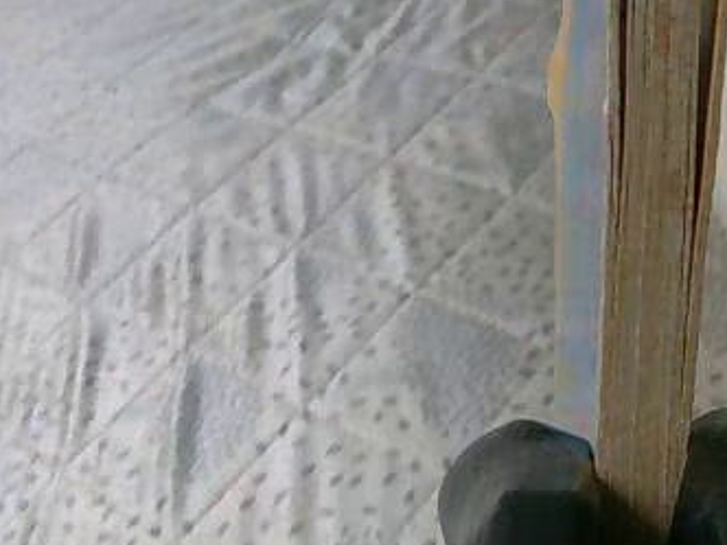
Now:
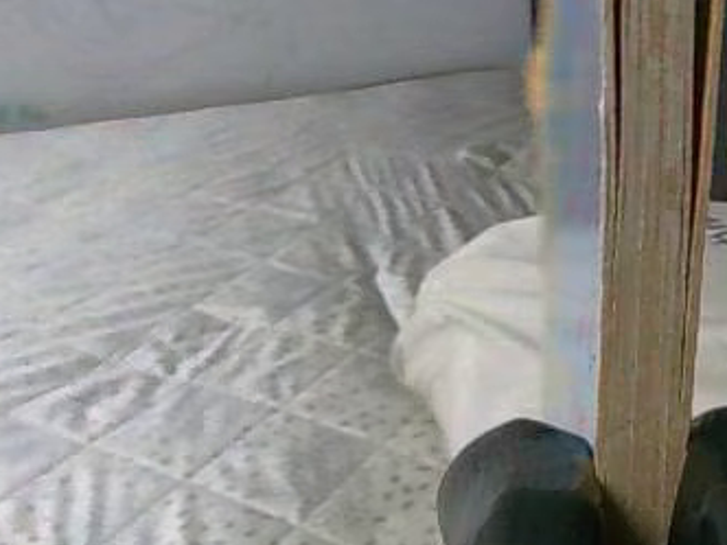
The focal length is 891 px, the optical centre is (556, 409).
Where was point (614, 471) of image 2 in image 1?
moved
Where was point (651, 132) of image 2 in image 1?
moved
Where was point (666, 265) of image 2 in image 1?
moved
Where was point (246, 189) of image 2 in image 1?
out of view
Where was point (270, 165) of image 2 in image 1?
out of view
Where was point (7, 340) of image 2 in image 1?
[190, 29]
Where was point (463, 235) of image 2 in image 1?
out of view
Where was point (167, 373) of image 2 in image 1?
[352, 49]
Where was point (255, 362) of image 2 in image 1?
[440, 30]
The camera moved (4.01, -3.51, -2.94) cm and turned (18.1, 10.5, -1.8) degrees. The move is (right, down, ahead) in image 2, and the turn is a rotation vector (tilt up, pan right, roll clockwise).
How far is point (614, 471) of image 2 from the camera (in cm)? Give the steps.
Match in image 1: it moved, so can't triangulate
Depth ~ 8.3 cm
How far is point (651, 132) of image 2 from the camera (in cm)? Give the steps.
Match in image 1: it moved, so can't triangulate
Depth ~ 7.9 cm
